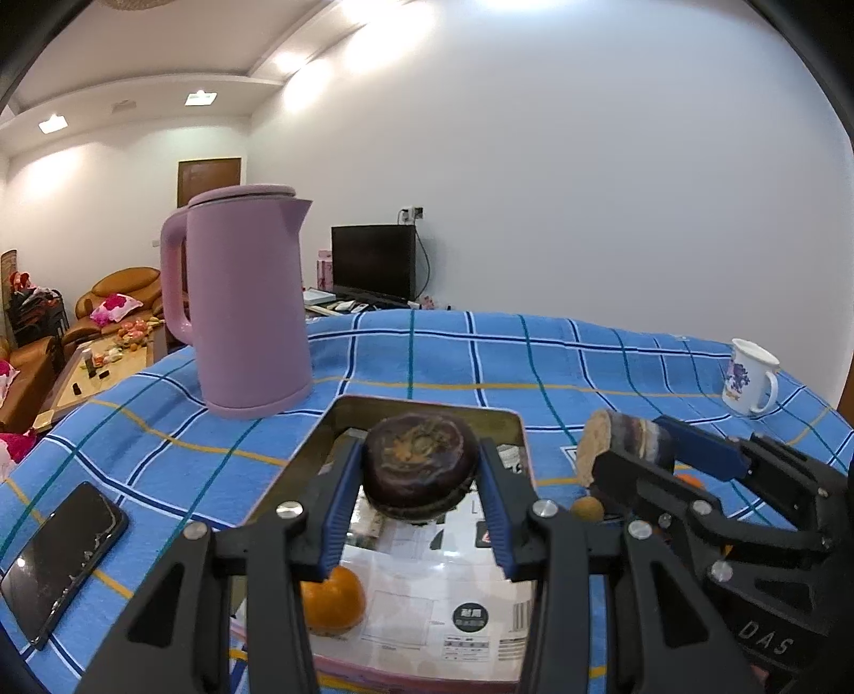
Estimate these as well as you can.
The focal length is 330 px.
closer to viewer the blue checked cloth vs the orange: The orange
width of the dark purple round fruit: 3.9 centimetres
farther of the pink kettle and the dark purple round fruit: The pink kettle
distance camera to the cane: 11.0 centimetres
